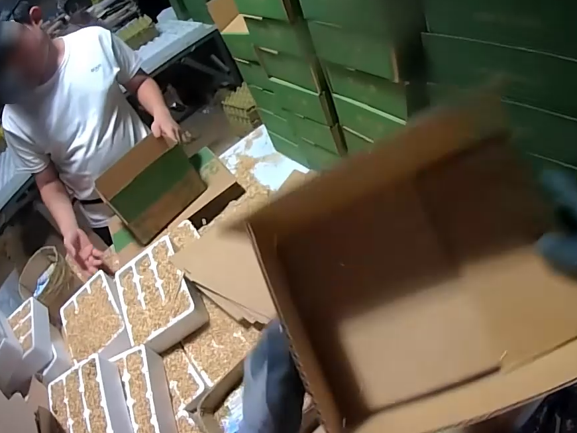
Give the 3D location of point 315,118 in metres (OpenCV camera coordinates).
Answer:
(0.055, -0.217, 0.887)

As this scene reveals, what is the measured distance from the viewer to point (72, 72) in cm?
109.3

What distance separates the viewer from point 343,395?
341 millimetres

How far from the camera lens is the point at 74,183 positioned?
1.252 m

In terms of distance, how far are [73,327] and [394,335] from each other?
36.94 inches

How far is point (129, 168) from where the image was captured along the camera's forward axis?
3.859ft

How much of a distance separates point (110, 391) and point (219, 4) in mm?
913

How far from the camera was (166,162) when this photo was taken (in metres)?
1.142

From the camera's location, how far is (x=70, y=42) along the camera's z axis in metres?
1.078

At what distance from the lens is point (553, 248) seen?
10.35 inches

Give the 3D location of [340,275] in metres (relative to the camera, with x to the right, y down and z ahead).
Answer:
(0.045, 0.052, 0.358)

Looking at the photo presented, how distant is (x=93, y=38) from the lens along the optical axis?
44.27 inches

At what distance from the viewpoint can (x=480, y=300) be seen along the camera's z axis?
0.300 meters

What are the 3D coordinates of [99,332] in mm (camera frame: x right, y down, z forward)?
(-483, 279, 908)
